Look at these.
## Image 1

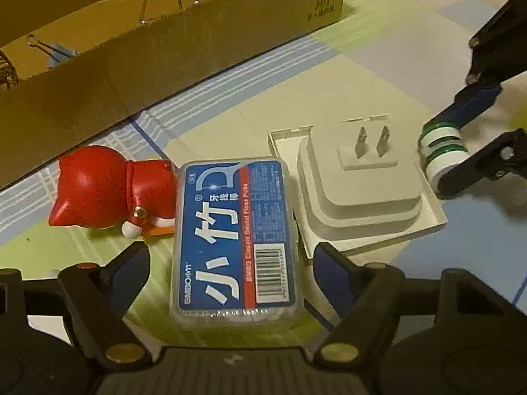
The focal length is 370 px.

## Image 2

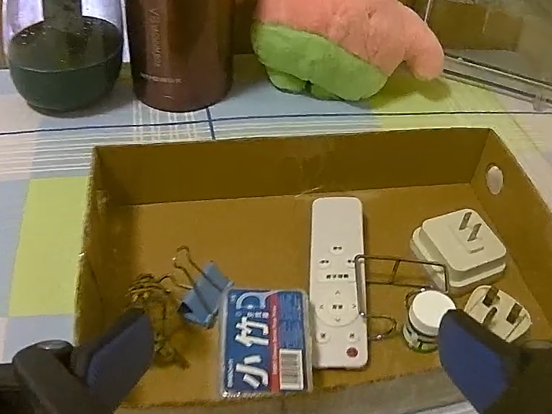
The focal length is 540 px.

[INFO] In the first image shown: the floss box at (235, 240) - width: 5.4 centimetres
